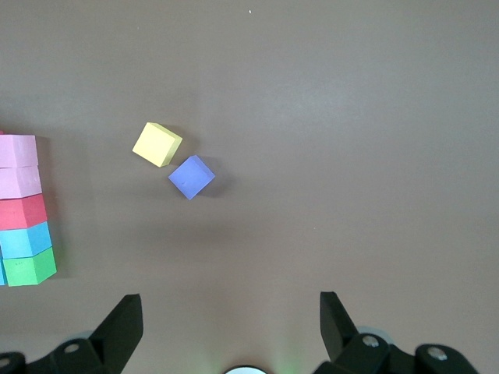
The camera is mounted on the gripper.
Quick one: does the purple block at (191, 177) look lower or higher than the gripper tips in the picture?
higher
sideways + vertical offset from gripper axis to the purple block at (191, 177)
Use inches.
3.9 in left / 1.3 in up
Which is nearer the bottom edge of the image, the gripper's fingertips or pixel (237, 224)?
the gripper's fingertips
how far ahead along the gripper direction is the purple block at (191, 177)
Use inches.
approximately 16.3 in
